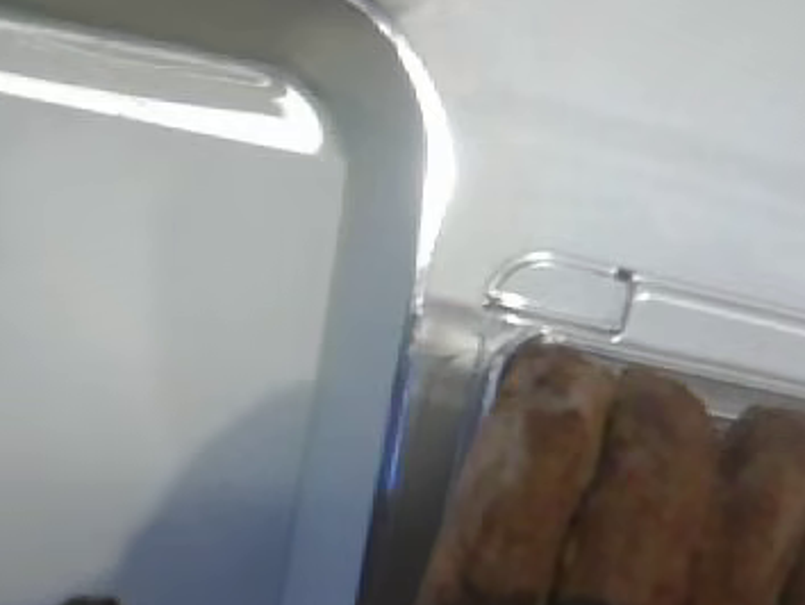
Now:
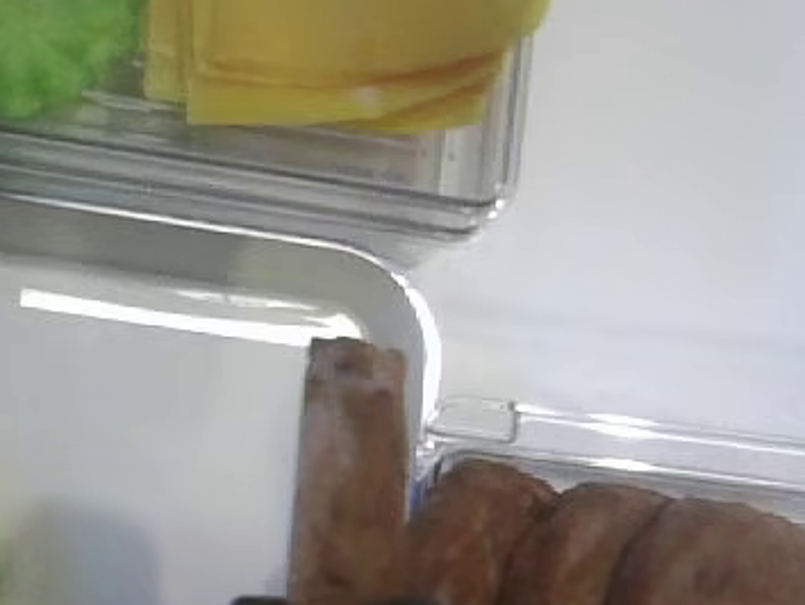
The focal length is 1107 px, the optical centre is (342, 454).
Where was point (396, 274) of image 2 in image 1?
[385, 23]
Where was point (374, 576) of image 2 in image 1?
moved
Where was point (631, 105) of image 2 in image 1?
out of view
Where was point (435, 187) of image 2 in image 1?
out of view
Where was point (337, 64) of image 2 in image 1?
out of view
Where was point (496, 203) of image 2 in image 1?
out of view
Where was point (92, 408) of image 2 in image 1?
out of view
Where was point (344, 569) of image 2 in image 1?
moved
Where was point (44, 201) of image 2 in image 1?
out of view
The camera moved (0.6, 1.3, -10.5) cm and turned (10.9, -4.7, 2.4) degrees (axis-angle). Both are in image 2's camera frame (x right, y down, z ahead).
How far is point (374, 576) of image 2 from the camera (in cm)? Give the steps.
Same point in image 1: it moved, so can't triangulate
Depth ~ 12.0 cm
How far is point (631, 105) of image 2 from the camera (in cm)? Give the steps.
Same point in image 1: out of view, so can't triangulate
Depth ~ 31.9 cm
